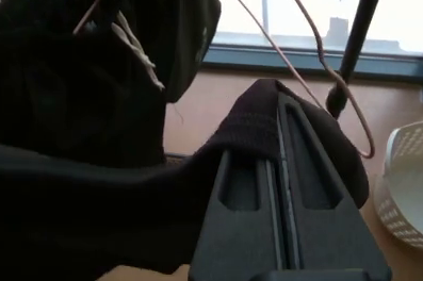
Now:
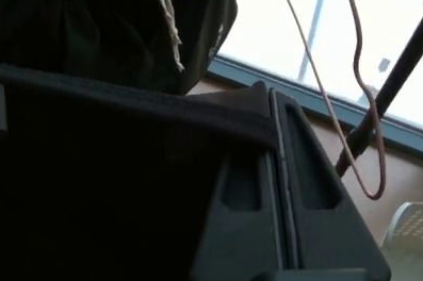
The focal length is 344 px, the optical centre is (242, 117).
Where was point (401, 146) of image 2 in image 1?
[377, 75]
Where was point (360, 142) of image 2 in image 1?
[339, 100]
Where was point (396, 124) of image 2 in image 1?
[368, 56]
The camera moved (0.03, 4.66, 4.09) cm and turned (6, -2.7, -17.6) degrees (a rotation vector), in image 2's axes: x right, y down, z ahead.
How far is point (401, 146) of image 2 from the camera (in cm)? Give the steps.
In image 1: (377, 75)
Lens distortion: small
With the camera's turn undone = (377, 75) rotated by (-6, 2.7, 17.6) degrees = (397, 156)
Disparity in y = 156 − 146 = 10 px
Pixels from centre = 156 − 117 = 39 px
Depth = (focal length × move down − pixels from centre × move ahead) / disparity = (344 × 4.66 − 39 × 4.09) / 10 = (1603.04 − 159.51) / 10 = 1443.53 / 10 = 144.4 cm
